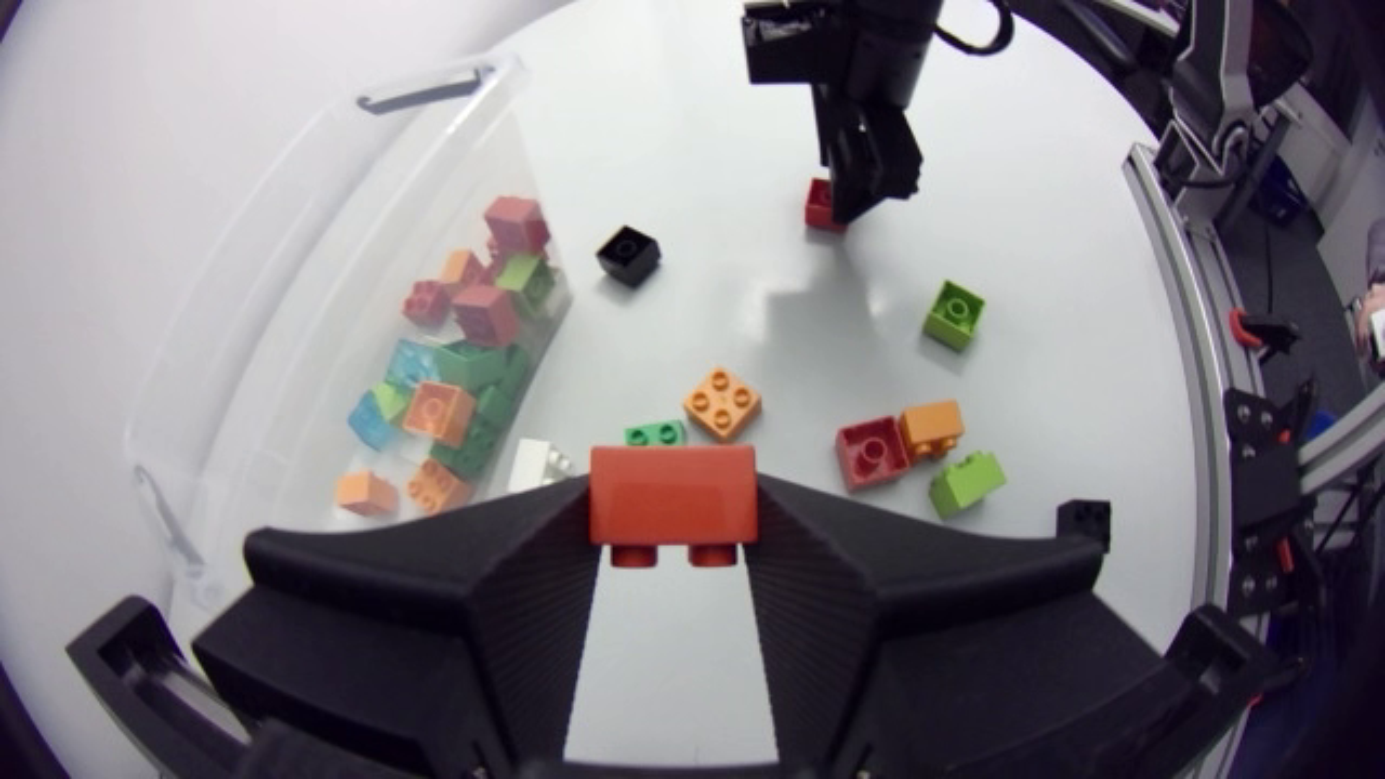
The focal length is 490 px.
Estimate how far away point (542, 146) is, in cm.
45.0
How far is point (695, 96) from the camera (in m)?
0.45
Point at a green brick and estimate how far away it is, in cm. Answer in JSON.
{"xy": [955, 312], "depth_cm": 26.9}
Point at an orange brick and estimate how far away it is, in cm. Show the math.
Position in the image: (723, 401)
Opposite edges: (702, 386), (745, 425)
Apparent span = √((745 − 702)² + (425 − 386)²) = 58 px
Actual span ≈ 3.2 cm
Distance = focal length × actual span / apparent span = 490 × 3.2 / 58 = 27.0 cm
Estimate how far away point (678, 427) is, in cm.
26.3
